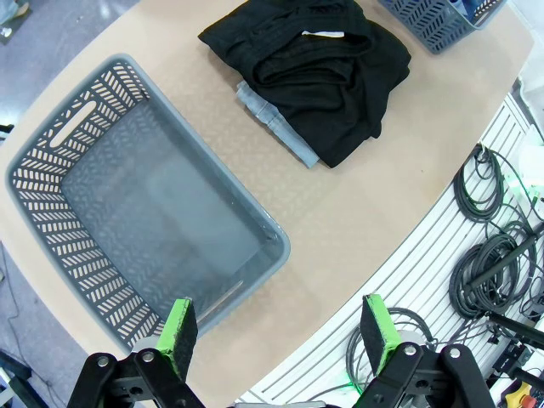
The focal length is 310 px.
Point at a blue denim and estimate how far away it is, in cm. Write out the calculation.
Location: (263, 110)
Edges: (238, 84), (315, 162)
Size in the image = √((315 − 238)² + (162 − 84)²) = 110 px
Actual size ≈ 15.4 cm
Depth = focal length × actual size / size in the image = 310 × 15.4 / 110 = 43.4 cm
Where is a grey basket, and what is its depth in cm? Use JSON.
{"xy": [146, 223], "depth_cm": 41.1}
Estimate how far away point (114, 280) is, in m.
0.376
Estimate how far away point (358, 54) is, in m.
0.345
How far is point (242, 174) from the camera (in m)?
0.427
